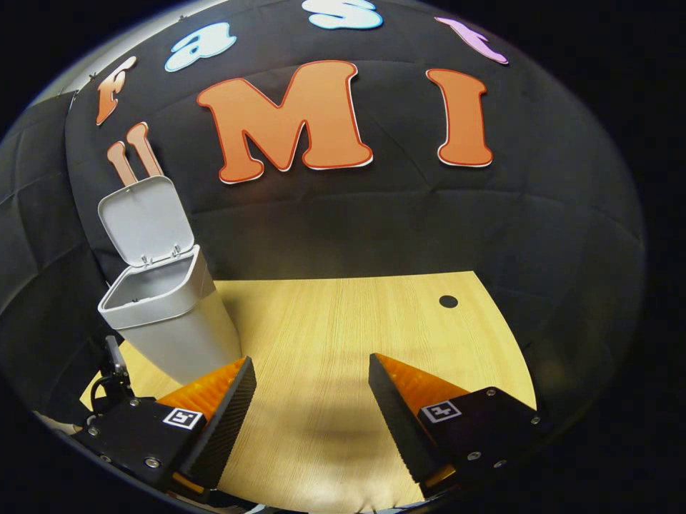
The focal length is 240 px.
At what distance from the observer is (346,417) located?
328mm

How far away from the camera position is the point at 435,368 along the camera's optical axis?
1.344 ft

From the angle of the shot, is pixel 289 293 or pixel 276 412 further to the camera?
pixel 289 293

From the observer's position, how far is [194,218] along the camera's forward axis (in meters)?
0.54

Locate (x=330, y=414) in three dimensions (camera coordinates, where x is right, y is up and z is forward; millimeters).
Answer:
(-7, -330, 336)

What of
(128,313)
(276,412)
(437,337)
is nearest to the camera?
(128,313)

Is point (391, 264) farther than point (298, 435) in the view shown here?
Yes

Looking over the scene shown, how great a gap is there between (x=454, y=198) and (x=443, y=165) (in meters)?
0.10

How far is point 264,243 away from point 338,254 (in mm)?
204

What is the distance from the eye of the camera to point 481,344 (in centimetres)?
44.2

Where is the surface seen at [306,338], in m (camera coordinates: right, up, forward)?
(-0.083, -0.222, 0.515)

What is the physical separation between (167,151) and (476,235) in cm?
86.3

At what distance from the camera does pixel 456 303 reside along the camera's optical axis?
1.877ft

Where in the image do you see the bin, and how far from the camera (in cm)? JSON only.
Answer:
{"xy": [166, 321], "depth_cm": 28.0}

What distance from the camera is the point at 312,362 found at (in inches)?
17.81

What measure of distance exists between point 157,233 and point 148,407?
17.88 inches

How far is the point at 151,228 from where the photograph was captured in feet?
1.15

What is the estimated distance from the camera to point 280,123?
15.35 inches
